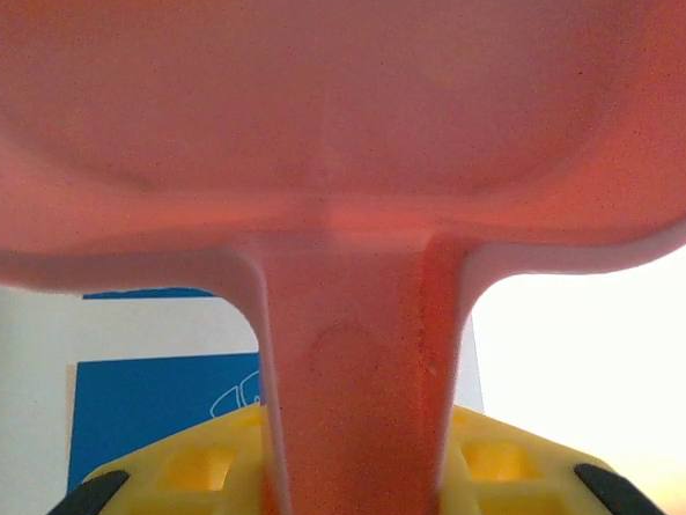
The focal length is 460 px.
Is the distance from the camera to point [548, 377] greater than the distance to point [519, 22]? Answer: Yes
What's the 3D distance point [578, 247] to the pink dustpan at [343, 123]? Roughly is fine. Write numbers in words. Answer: Five centimetres
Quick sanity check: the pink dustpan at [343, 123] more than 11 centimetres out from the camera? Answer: No
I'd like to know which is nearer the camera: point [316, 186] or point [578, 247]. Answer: Point [578, 247]
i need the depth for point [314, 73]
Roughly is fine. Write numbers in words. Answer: Eight centimetres
